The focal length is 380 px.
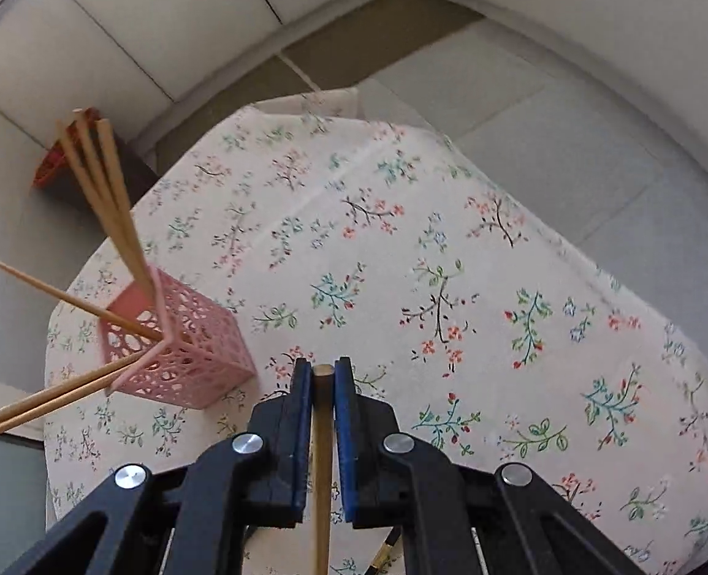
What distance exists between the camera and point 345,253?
12.14 inches

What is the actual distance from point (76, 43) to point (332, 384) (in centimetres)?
112.7

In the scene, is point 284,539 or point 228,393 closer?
point 284,539

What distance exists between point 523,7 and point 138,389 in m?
0.92

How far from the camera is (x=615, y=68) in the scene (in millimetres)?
483

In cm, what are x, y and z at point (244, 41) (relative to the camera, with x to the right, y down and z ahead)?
(-30.9, -72.8, 91.2)

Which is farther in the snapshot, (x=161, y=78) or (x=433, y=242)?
(x=161, y=78)

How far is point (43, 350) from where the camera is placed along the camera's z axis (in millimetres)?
574

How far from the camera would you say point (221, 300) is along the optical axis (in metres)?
0.34

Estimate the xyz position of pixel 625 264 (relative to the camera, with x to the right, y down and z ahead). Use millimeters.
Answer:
(403, -30, 452)

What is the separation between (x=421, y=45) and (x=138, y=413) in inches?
37.27

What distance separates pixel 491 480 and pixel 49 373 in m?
0.58

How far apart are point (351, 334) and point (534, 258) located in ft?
0.48

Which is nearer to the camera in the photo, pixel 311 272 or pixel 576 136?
pixel 311 272

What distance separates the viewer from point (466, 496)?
0.07 metres

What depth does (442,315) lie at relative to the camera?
26.0cm

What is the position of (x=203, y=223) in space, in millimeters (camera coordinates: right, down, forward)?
(-162, -69, 384)

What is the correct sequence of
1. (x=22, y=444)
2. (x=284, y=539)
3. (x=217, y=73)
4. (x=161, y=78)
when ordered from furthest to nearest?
(x=217, y=73), (x=161, y=78), (x=22, y=444), (x=284, y=539)

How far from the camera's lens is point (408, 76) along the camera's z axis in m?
0.76

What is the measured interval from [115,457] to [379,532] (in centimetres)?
28.4

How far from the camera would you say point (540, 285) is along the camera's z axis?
0.24 meters

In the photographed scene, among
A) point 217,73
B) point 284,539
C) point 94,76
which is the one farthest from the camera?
point 217,73

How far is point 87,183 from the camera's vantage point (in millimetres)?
172
